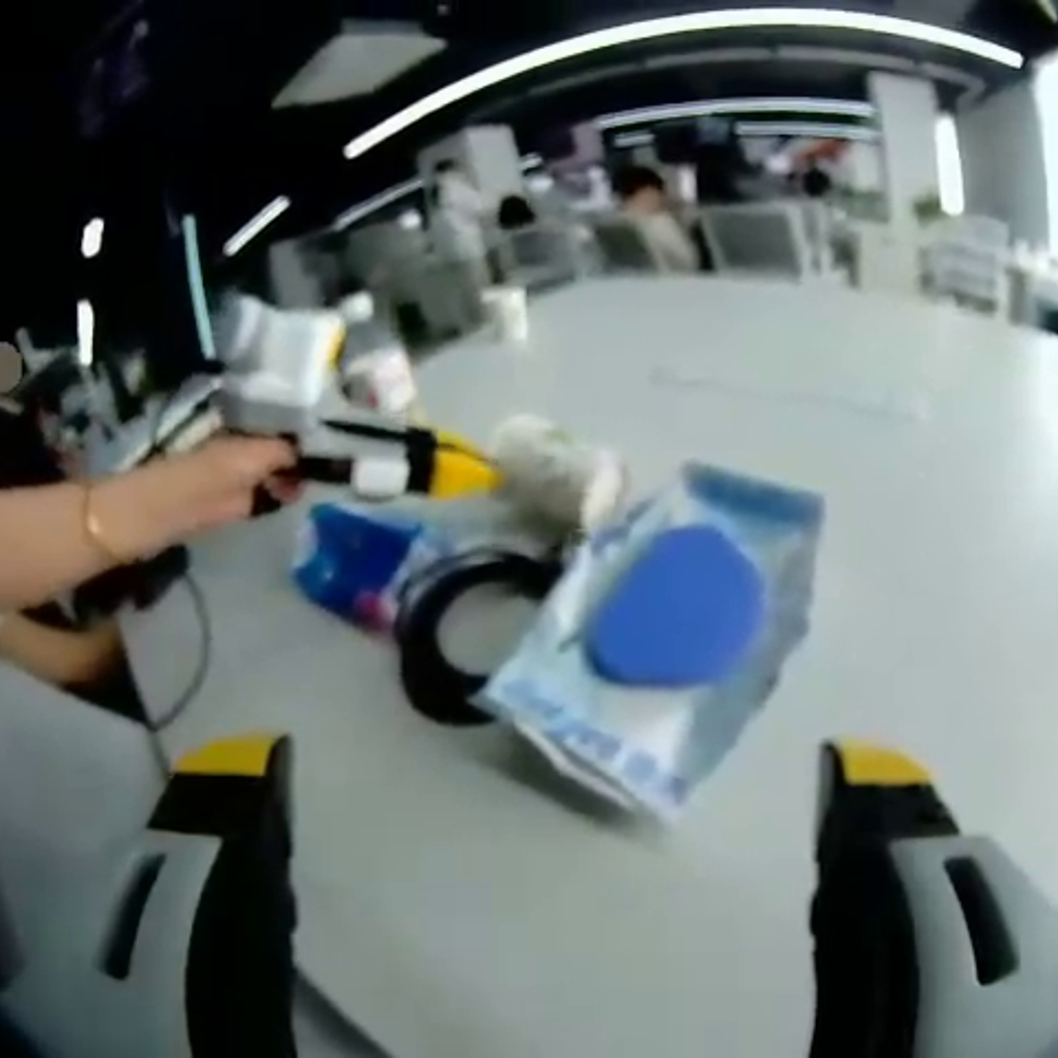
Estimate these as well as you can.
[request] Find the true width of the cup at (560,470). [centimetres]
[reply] 5.6 cm
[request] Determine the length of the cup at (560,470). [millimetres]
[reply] 94 mm
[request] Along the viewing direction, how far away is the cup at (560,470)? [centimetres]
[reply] 29.1 cm
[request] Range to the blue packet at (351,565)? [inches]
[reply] 13.0 in
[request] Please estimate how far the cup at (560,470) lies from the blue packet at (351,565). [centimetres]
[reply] 17.2 cm
